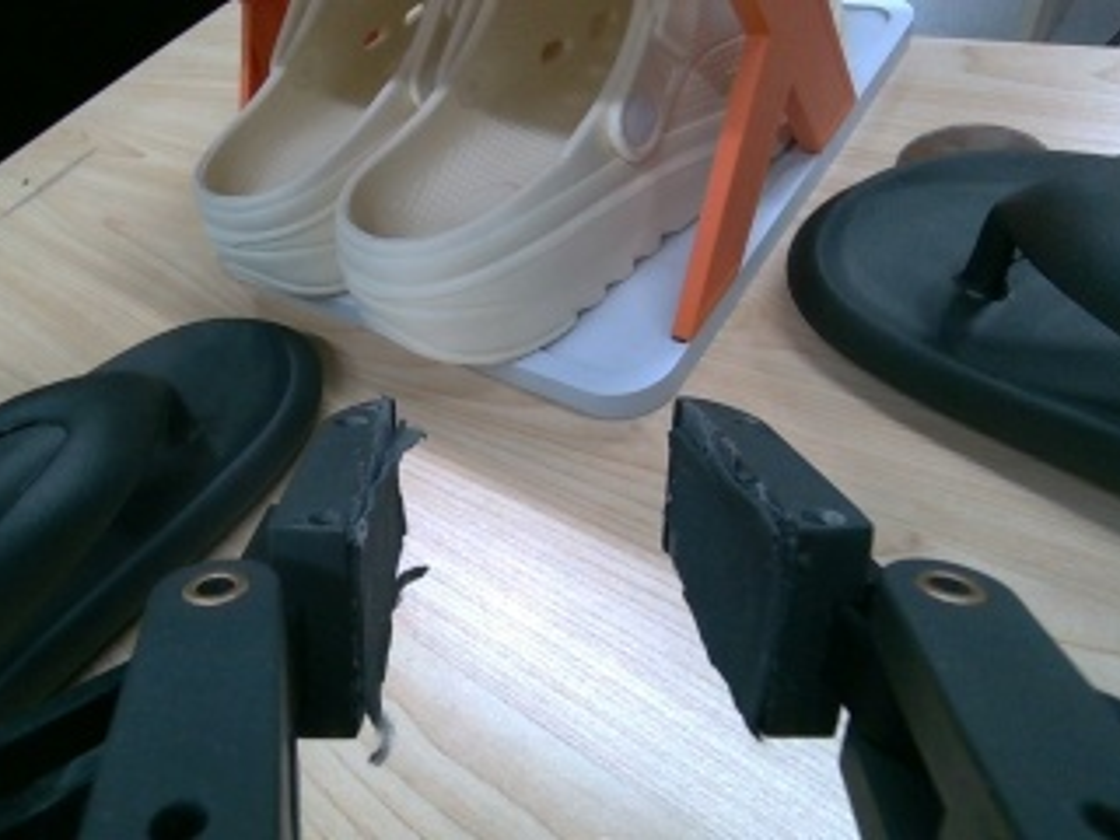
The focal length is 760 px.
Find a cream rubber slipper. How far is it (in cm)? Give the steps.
Location: (474, 166)
Edge pixels: (441, 84), (655, 247)
Apparent size = sqrt((655 - 441)^2 + (247 - 84)^2) = 269 px
Physical size ≈ 10.0 cm
Depth = focal length * physical size / apparent size = 760 * 10.0 / 269 = 28.3 cm
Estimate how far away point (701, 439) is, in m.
0.096
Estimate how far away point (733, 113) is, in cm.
22.2
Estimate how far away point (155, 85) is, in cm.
53.5
